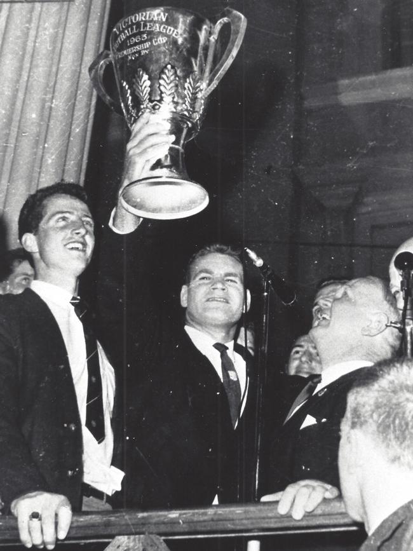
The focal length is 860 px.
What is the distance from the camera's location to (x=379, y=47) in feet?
21.4

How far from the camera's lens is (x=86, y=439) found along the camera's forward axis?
9.21 feet

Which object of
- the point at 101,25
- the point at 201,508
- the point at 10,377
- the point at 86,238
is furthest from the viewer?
the point at 101,25

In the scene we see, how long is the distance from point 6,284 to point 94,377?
99 centimetres

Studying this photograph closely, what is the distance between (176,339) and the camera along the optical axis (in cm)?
327

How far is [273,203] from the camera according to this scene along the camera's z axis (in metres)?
6.29

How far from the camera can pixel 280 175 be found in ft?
20.9

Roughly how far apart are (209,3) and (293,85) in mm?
884

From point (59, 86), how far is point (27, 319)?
1.74 meters

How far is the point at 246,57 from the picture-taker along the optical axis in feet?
21.5

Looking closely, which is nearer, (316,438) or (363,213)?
(316,438)

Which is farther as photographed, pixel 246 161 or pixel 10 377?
pixel 246 161

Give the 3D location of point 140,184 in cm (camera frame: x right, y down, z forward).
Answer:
(-20, -28, 263)

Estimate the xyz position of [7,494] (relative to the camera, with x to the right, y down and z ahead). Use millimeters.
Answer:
(-532, 586, 2316)

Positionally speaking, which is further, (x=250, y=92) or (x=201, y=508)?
(x=250, y=92)

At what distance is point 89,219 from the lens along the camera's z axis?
3270 mm

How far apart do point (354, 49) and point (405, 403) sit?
5.28m

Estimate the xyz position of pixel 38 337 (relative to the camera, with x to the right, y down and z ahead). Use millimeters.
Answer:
(-536, 197, 2760)

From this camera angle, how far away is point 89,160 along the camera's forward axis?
14.1 ft

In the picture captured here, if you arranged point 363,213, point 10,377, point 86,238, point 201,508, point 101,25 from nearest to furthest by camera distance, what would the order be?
point 201,508
point 10,377
point 86,238
point 101,25
point 363,213

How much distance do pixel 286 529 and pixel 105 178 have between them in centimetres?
391

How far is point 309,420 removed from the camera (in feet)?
9.16

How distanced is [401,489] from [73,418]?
1281 millimetres
